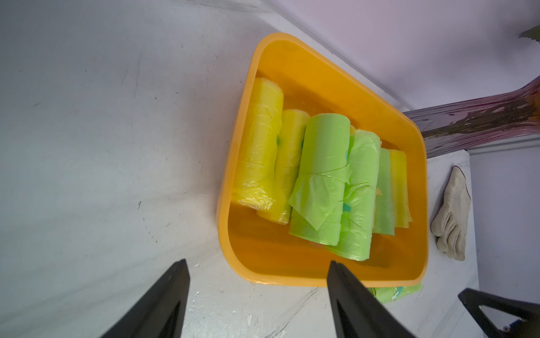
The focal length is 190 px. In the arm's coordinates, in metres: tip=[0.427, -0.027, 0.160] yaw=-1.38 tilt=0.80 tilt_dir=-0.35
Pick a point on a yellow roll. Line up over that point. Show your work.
Yellow roll: pixel (295, 117)
Spot straight below the gripper: (226, 248)
Offset right in the image ≈ 0.085 m
Offset up in the image ≈ 0.131 m
Image right, in the arm's axes = (cos(yaw), sin(yaw)) = (cos(-1.38), sin(-1.38)) = (0.190, -0.982)
Image up, in the arm's axes = (-sin(yaw), cos(yaw)) = (0.982, 0.190)
Move = offset right * image right + offset up * image up = 0.085 * (0.190, -0.982) + 0.131 * (0.982, 0.190) = (0.145, -0.059) m
Goal = tip + move = (0.427, -0.027) + (0.145, -0.059) = (0.572, -0.086) m
Distance to move = sqrt(0.145^2 + (-0.059)^2) = 0.157 m
Lined up before moving (within 0.02 m)? 0.157 >= 0.02, so no
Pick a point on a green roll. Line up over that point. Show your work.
Green roll: pixel (315, 201)
Spot straight below the gripper: (226, 248)
Offset right in the image ≈ 0.079 m
Offset up in the image ≈ 0.036 m
Image right, in the arm's axes = (cos(yaw), sin(yaw)) = (cos(-1.38), sin(-1.38)) = (0.190, -0.982)
Image up, in the arm's axes = (-sin(yaw), cos(yaw)) = (0.982, 0.190)
Move = offset right * image right + offset up * image up = 0.079 * (0.190, -0.982) + 0.036 * (0.982, 0.190) = (0.050, -0.071) m
Goal = tip + move = (0.427, -0.027) + (0.050, -0.071) = (0.477, -0.098) m
Distance to move = sqrt(0.050^2 + (-0.071)^2) = 0.087 m
Lined up before moving (within 0.02 m)? 0.087 >= 0.02, so no
